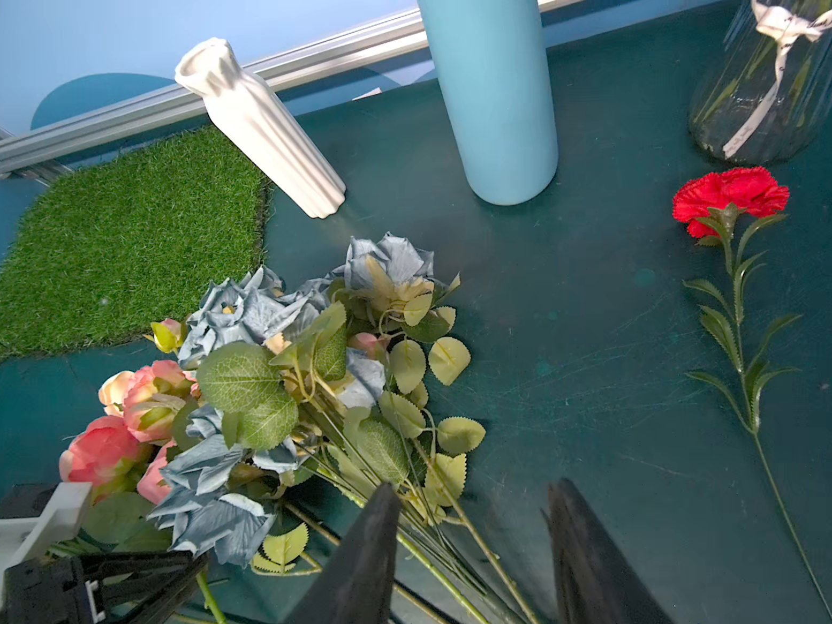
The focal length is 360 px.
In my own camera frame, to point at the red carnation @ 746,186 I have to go up.
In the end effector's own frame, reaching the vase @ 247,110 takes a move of 201 mm to the left, 88 mm up and 299 mm forward.
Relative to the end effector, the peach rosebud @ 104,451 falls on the left.
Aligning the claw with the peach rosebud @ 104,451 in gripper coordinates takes 348 mm to the left and 184 mm down.
